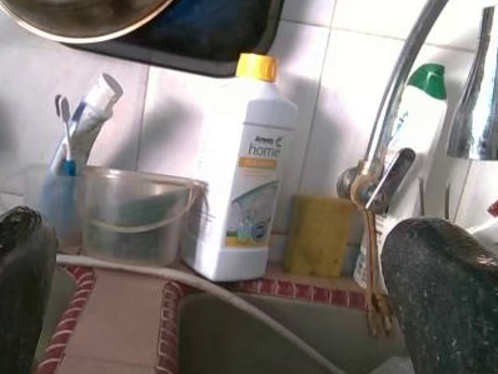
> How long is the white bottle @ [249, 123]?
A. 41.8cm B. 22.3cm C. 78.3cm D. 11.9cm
B
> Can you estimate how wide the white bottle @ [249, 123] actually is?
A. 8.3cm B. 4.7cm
A
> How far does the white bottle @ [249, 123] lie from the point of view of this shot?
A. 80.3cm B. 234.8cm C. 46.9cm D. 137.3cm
C
